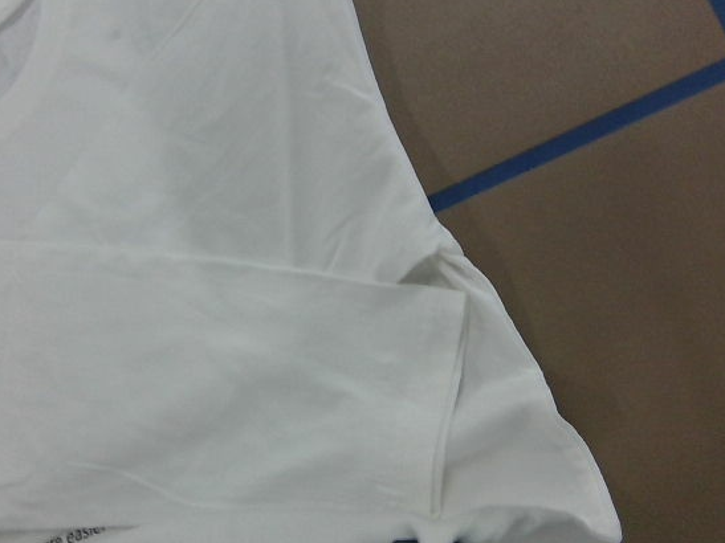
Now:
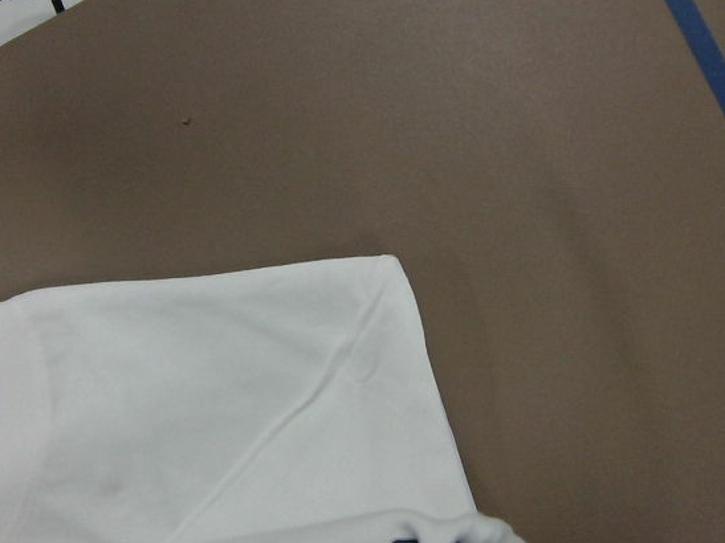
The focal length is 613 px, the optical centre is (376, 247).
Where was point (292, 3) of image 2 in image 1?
out of view
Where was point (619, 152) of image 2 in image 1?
out of view
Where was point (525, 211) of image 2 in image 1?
out of view
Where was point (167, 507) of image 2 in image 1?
[149, 42]
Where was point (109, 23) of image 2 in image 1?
out of view
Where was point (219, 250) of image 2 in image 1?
out of view
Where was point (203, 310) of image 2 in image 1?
out of view
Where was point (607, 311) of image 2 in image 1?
out of view
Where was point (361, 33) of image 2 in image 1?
out of view
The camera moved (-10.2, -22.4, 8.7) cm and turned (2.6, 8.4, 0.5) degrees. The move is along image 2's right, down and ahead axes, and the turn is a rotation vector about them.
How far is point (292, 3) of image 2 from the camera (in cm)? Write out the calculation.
Match in image 1: out of view, so can't triangulate
Depth ≈ 28.3 cm
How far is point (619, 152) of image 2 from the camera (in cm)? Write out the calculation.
Match in image 1: out of view, so can't triangulate
Depth ≈ 25.6 cm
